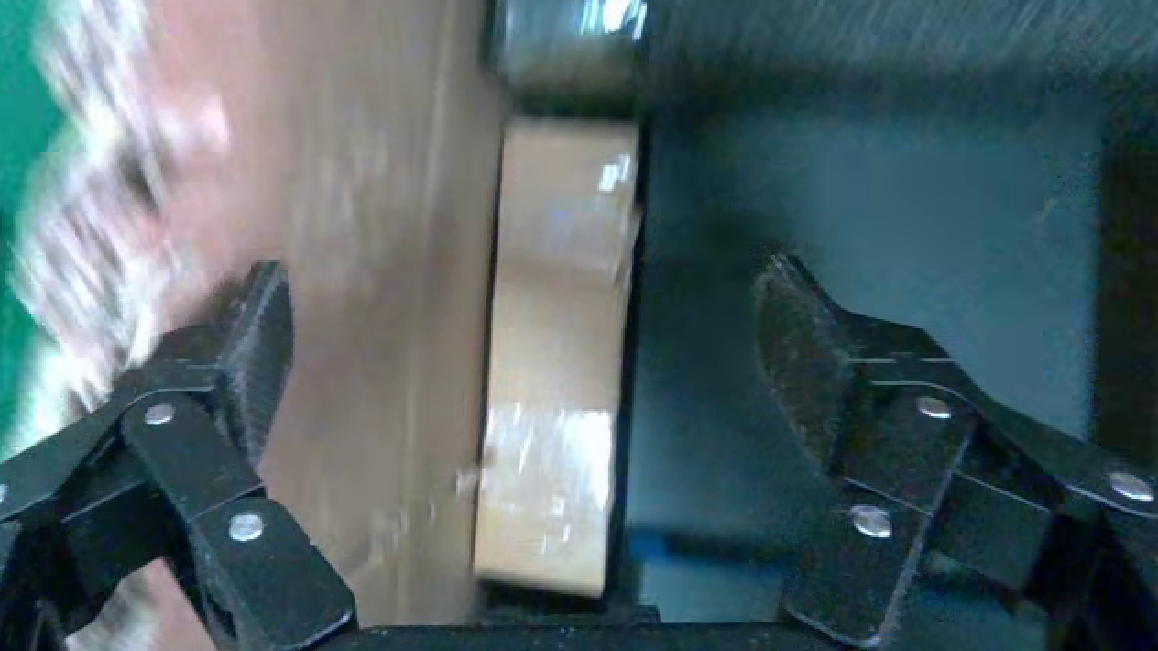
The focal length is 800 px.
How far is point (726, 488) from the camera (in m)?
0.323
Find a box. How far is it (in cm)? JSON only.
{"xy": [556, 349], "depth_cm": 29.6}
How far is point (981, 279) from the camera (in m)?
0.297
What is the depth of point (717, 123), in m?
0.318
